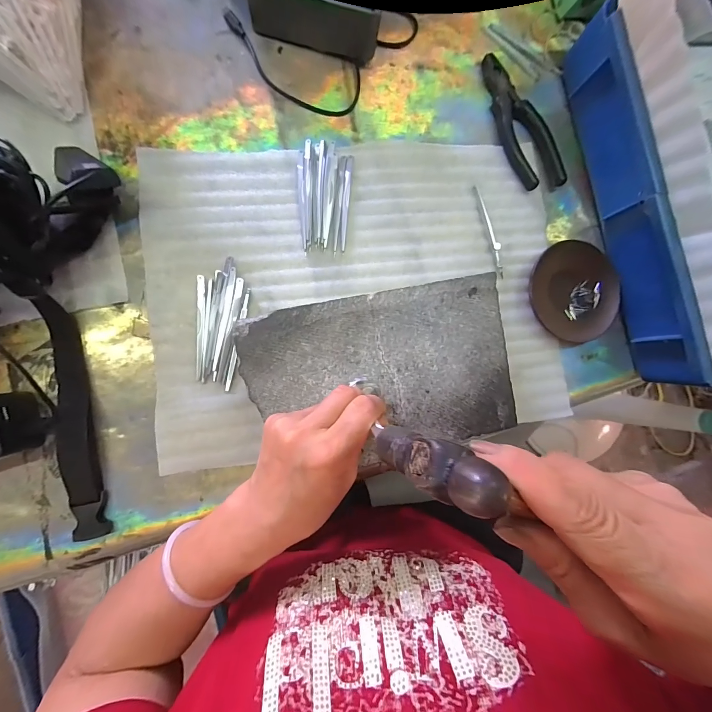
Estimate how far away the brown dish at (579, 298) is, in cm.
38.1
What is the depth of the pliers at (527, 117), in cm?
37.3
